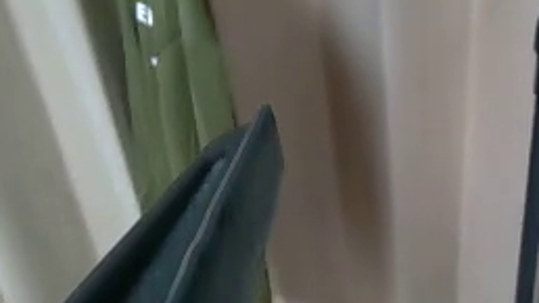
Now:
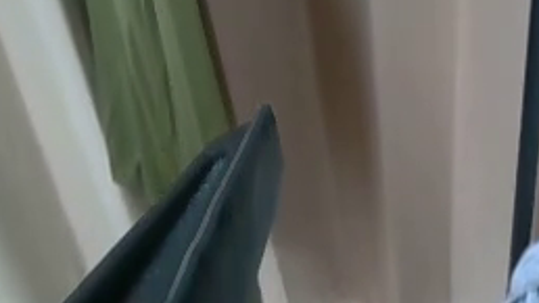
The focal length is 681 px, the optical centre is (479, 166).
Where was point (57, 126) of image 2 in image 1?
[98, 200]
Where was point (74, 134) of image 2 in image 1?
[113, 207]
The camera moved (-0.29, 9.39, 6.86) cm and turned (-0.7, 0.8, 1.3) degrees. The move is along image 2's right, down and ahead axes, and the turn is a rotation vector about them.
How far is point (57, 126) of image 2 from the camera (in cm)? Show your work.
Match in image 1: (98, 200)
Lens distortion: too large to triangulate
Depth by eye: about 80.8 cm
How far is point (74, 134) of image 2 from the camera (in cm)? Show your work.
Match in image 1: (113, 207)
Lens distortion: too large to triangulate
Depth by eye: about 82.2 cm
